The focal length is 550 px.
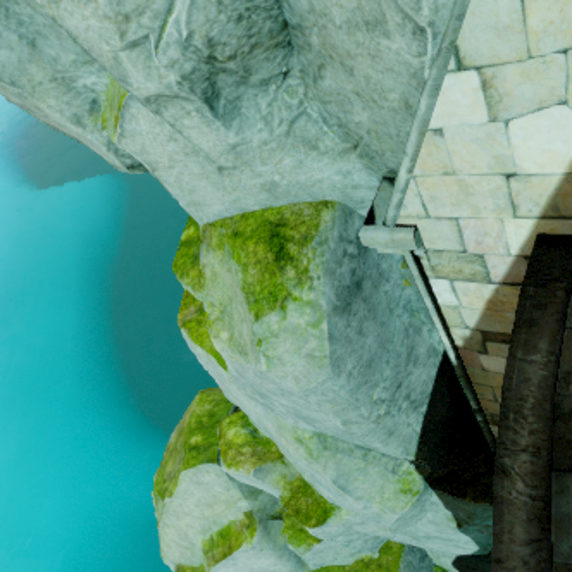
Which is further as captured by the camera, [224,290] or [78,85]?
[224,290]

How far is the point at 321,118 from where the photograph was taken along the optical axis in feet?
14.6

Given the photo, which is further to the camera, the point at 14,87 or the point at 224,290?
the point at 224,290

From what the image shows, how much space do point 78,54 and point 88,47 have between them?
1044 millimetres

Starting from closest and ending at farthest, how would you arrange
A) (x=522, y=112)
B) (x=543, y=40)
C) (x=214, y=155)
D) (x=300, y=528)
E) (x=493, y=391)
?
(x=543, y=40)
(x=522, y=112)
(x=214, y=155)
(x=493, y=391)
(x=300, y=528)

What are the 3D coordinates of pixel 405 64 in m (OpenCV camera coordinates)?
(0.64, -1.20, 3.11)

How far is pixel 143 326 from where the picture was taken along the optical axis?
37988mm

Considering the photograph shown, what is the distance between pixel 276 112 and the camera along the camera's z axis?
173 inches

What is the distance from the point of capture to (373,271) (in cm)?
567

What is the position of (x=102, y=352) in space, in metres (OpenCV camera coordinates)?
(-11.67, 4.23, 33.90)

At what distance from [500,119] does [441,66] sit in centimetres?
47

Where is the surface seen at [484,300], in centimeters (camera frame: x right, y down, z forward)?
(165, 13, 476)

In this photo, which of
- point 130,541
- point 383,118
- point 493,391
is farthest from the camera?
point 130,541

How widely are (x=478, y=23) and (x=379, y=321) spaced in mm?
3539

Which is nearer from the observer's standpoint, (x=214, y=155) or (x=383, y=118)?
(x=383, y=118)

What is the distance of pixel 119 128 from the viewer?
4727mm

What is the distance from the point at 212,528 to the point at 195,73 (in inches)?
411

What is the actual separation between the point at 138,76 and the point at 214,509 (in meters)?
9.83

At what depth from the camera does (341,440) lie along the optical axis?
7258mm

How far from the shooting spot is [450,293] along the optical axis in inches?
192

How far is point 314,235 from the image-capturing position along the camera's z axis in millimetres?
5038

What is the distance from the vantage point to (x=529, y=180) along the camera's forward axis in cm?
345

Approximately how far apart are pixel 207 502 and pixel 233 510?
57cm
